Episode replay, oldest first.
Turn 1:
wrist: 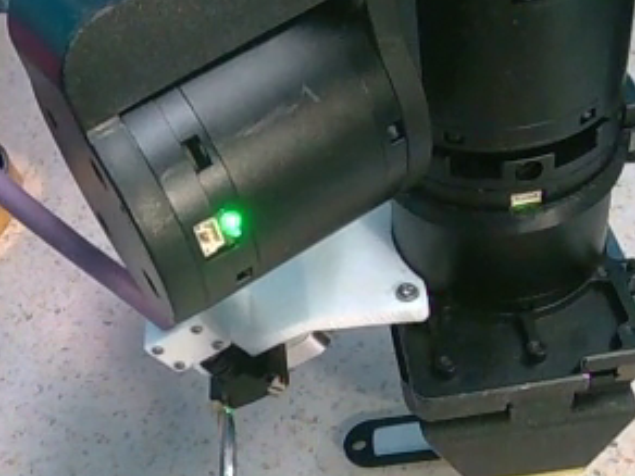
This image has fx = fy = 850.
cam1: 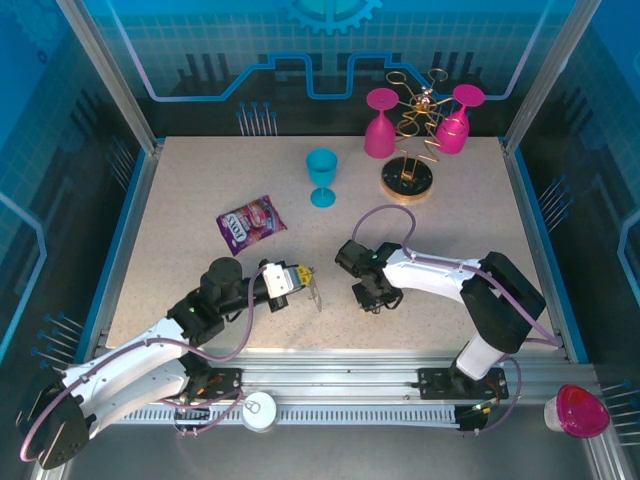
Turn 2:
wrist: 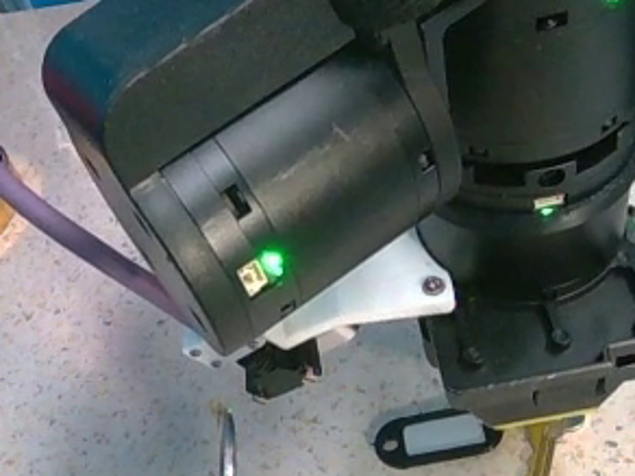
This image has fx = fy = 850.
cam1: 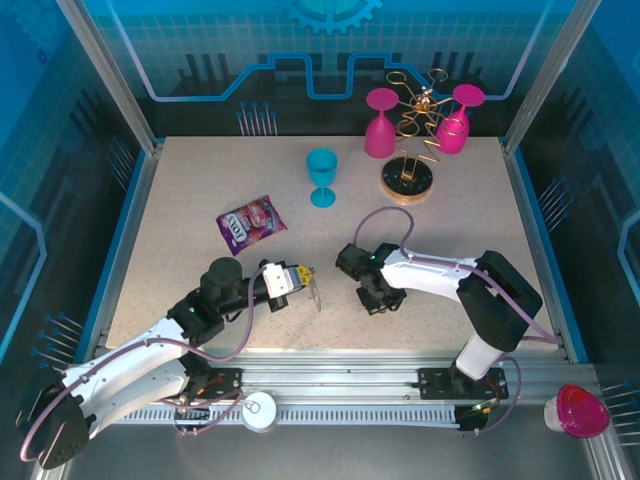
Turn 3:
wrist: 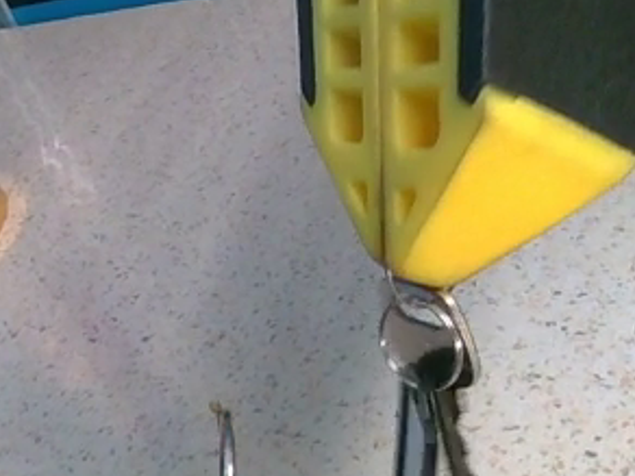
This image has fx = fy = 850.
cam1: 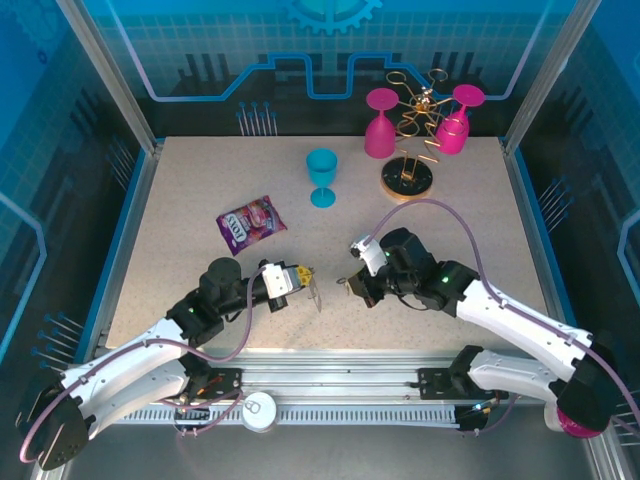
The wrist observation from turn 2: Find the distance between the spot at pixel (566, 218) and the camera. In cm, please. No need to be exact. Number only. 21
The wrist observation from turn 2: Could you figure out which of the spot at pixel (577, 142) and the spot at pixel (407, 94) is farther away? spot at pixel (577, 142)
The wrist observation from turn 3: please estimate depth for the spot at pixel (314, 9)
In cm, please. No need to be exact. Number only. 16
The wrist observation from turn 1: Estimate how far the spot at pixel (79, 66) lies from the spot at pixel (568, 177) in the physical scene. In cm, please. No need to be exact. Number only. 12
